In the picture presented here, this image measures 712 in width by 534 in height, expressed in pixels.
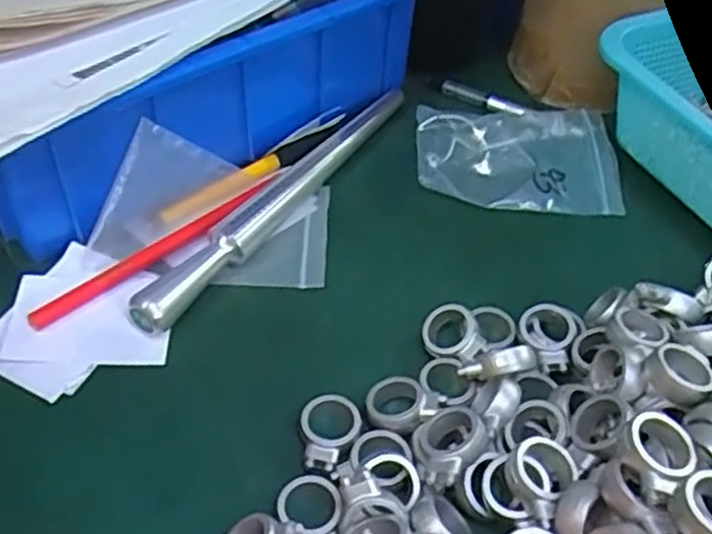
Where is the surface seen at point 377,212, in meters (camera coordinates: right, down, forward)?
(0.013, -0.031, 0.428)

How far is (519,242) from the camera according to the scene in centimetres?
41.1

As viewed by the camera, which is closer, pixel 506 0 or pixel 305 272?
pixel 305 272

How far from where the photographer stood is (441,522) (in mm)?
278

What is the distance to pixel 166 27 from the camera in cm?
38.1

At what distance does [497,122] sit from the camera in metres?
0.451

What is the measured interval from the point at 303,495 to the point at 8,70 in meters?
0.247

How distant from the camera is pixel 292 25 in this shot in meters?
0.397

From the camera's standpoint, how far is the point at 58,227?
15.51 inches

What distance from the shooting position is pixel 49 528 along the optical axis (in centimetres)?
28.8

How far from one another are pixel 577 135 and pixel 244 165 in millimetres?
206

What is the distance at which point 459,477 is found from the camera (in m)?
0.289

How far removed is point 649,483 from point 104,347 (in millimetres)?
241

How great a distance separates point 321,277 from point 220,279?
5.2cm

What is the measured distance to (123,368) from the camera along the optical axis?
34.6cm

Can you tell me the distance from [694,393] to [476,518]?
0.097m

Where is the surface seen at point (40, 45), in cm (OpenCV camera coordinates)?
(-15.8, -11.1, 36.9)

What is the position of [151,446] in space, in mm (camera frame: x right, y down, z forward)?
(-86, 76, 313)

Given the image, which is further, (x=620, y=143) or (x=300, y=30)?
(x=620, y=143)

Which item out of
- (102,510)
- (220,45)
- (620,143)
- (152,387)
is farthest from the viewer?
(620,143)

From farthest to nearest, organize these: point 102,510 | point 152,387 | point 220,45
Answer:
point 220,45
point 152,387
point 102,510

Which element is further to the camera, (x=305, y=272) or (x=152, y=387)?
(x=305, y=272)

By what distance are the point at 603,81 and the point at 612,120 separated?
28mm
